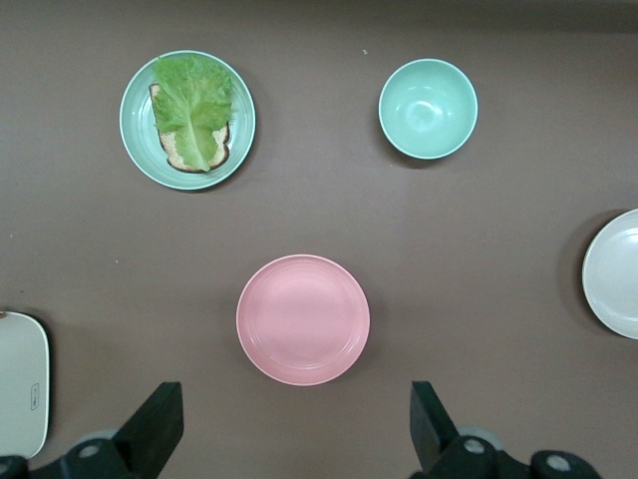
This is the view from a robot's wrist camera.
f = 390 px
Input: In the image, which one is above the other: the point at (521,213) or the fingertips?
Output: the point at (521,213)
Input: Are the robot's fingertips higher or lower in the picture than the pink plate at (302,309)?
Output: lower
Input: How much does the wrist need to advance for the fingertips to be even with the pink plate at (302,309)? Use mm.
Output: ~423 mm
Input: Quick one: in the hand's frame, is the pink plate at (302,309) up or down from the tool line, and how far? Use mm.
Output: down 76 mm
